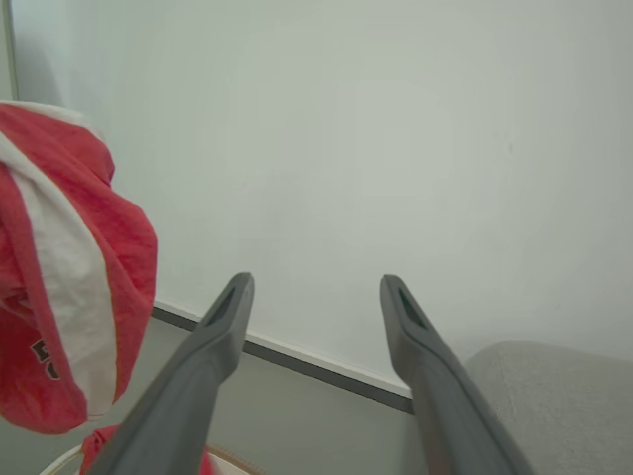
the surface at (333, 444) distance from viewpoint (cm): 62.4
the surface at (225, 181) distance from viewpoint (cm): 73.2
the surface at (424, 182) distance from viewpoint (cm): 58.8
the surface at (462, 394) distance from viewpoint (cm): 6.4
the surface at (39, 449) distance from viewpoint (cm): 54.0
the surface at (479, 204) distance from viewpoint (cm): 56.4
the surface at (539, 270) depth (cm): 55.5
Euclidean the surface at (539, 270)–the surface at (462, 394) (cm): 61.2
